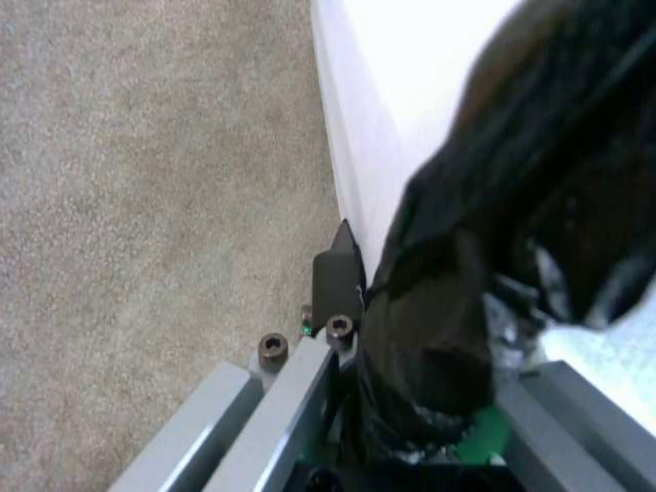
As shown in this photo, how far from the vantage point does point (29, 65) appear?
22.1cm

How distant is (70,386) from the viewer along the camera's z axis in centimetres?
24.5

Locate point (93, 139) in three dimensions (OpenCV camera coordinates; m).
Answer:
(-0.172, -0.059, 0.242)

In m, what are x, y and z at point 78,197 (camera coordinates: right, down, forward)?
(-0.181, -0.027, 0.240)

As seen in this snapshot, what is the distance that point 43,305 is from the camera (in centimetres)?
23.3

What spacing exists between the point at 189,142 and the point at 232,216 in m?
0.061

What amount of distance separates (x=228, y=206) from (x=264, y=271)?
0.196 ft

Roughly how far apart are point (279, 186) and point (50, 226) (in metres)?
0.182

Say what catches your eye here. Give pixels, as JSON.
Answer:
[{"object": "black bag", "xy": [437, 328]}]

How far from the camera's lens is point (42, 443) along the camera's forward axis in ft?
0.784

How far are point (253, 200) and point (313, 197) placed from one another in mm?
65

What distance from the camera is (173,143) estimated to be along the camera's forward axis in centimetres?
27.5

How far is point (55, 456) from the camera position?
0.245m

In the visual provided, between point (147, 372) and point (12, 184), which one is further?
point (147, 372)

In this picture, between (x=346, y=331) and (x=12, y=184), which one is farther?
(x=12, y=184)

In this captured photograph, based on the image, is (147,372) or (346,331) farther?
(147,372)

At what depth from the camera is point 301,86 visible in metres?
0.342

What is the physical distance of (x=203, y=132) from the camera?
291mm
